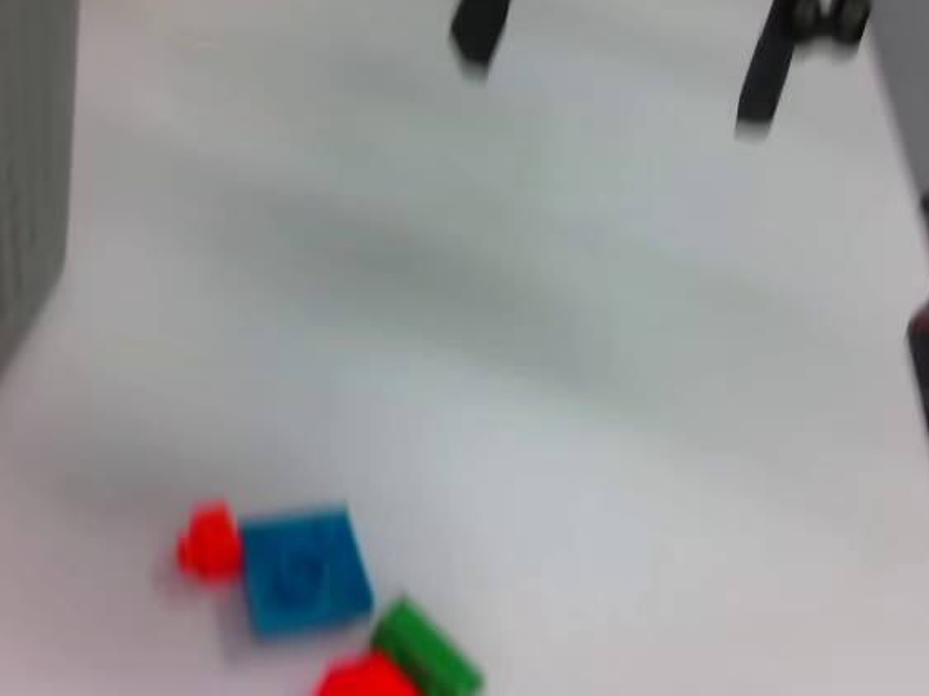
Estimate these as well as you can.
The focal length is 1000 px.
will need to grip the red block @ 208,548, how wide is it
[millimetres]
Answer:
The red block @ 208,548: about 17 mm.
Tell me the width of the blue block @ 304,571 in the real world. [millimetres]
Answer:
Approximately 32 mm.
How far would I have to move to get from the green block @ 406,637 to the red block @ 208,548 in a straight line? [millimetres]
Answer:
It comes to 59 mm.
